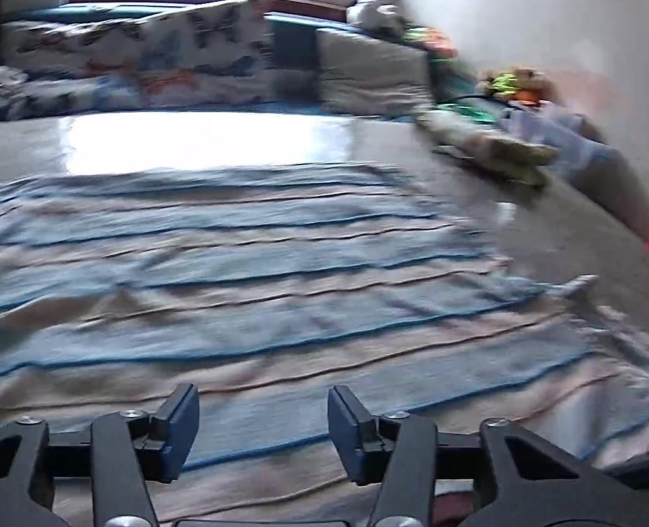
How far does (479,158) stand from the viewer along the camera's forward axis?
0.603 metres

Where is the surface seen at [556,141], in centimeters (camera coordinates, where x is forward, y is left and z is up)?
(170.1, -96.4, 49.9)

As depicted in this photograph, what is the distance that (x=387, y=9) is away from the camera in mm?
2256

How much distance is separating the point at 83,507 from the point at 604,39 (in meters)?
2.296

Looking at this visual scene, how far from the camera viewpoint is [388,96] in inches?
82.48

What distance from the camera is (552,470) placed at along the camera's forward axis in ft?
0.257

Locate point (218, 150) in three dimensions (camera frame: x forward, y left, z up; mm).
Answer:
(478, 111, 121)

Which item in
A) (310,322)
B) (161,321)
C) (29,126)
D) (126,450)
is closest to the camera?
(126,450)

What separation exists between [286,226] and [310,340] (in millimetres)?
131

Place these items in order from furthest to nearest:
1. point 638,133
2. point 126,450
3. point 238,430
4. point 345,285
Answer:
point 638,133, point 345,285, point 238,430, point 126,450

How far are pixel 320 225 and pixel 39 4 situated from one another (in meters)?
1.963

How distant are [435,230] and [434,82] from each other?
2190 mm

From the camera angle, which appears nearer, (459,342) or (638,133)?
(459,342)

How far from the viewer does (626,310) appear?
15.74 inches

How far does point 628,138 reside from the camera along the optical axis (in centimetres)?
162.9

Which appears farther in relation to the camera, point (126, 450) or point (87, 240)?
point (87, 240)

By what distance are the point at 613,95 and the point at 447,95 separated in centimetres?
90.8

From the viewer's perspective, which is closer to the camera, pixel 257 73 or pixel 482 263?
pixel 482 263

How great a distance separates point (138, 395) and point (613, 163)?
2095 millimetres

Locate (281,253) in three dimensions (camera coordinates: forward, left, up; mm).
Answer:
(337, 31, 7)

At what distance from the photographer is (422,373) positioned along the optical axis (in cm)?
25.8

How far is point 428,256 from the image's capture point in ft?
1.224

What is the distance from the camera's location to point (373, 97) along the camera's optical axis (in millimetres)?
2074
